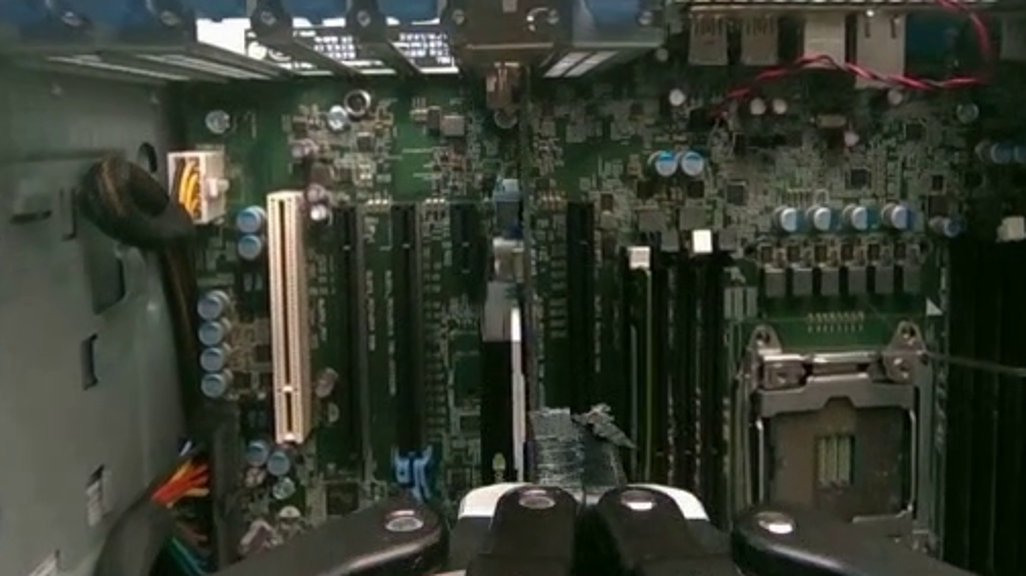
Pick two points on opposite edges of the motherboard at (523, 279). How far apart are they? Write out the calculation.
Actual size ≈ 27.2 cm
Endpoints: (201, 285), (948, 272)
Size in the image = √((948 - 201)² + (285 - 272)²) = 747 px
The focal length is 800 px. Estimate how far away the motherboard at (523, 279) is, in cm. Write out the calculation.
Depth = focal length × actual size / size in the image = 800 × 27.2 / 747 = 29.1 cm
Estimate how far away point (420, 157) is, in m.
0.28
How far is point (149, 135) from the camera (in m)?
0.26
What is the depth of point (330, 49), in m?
0.21
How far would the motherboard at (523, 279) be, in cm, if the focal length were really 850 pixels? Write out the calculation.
Depth = focal length × actual size / size in the image = 850 × 27.2 / 747 = 31.0 cm
